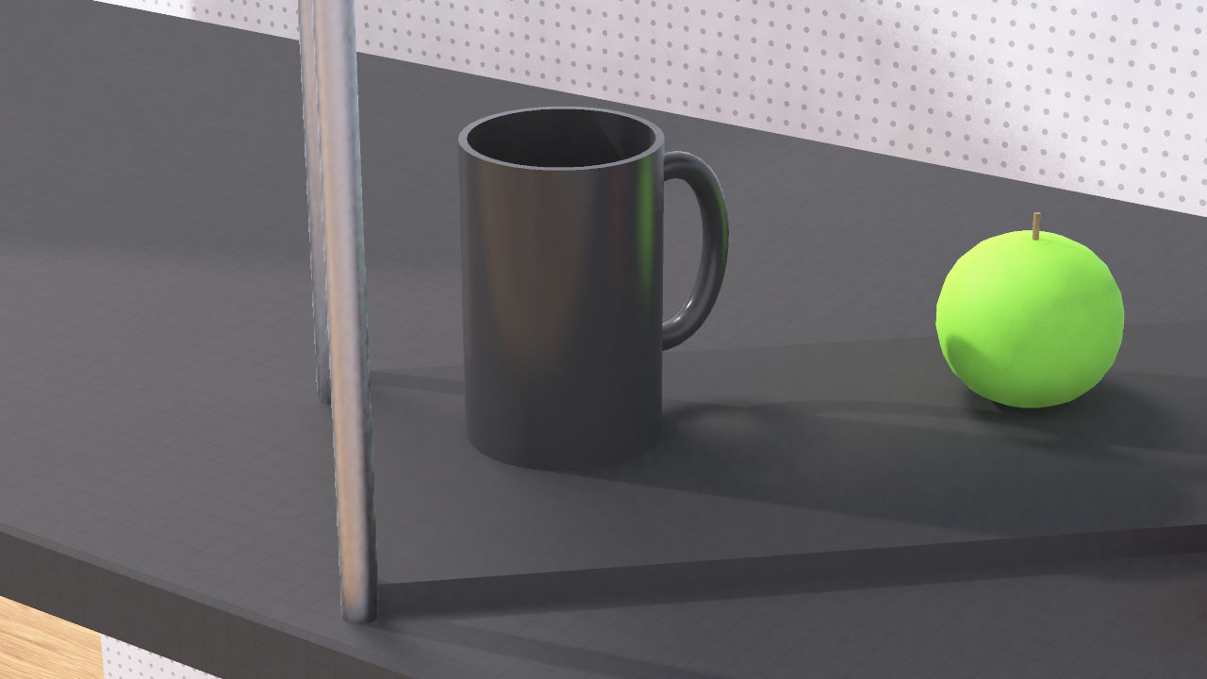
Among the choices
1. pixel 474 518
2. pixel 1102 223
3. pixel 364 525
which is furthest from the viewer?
pixel 1102 223

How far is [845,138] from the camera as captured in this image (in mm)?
1456

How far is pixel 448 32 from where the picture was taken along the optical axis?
159.7cm

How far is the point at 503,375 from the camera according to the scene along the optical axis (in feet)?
2.814

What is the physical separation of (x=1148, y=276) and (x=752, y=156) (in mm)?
233

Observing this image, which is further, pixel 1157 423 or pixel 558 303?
pixel 1157 423

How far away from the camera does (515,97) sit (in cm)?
131.2

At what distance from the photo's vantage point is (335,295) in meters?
0.742

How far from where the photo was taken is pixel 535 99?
1.309 m

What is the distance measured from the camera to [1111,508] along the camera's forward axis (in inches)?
32.97

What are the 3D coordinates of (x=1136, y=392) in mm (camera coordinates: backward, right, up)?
(-927, 202, -20)

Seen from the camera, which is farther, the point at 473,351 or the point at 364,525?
the point at 473,351

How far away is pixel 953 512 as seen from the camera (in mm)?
835

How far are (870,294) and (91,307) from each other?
0.331 meters

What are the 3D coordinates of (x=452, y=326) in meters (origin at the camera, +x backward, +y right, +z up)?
(-1.016, -0.063, 0.005)

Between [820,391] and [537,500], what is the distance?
13.9 centimetres

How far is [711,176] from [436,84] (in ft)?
1.533
